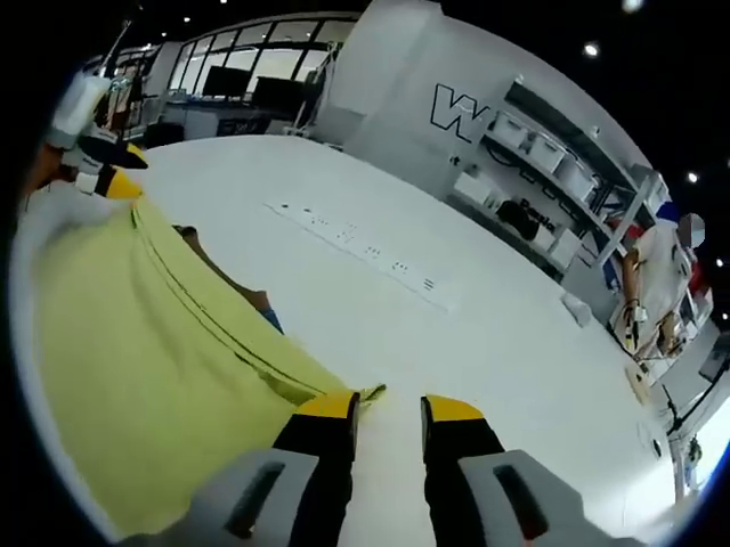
From the surface at (215, 227) to the surface at (325, 347) it is 0.19 m.
Seen from the camera, the surface at (248, 212) lies at a depth of 0.26 m.
Looking through the camera, the surface at (284, 374) is about 0.13 m away.
From where the picture was taken, the surface at (325, 347) is about 0.17 m away.
From the viewpoint of this photo, the surface at (256, 139) is 0.57 m away.
